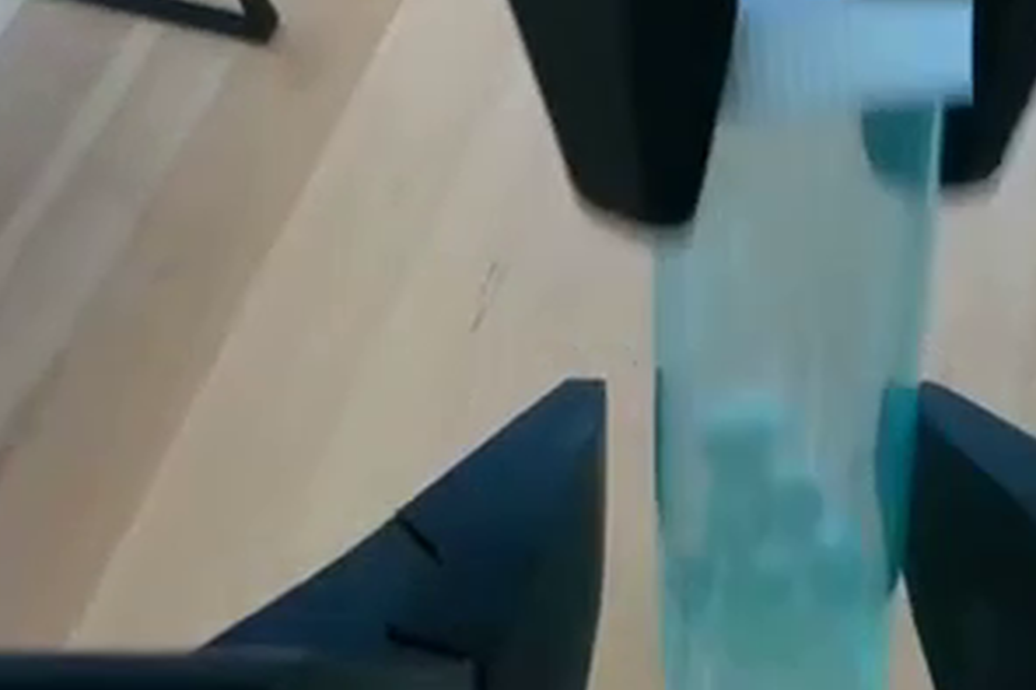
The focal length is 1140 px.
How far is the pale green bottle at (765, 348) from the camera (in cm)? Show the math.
Actual span ≈ 2.2 cm
Opposite edges: (651, 333), (918, 370)
Span in pixels = √((918 − 651)² + (370 − 333)²) = 270 px
Depth = focal length × actual span ÷ span in pixels = 1140 × 2.2 ÷ 270 = 9.3 cm
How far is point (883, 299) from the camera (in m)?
0.090
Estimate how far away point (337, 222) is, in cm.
37.3
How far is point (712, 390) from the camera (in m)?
0.092
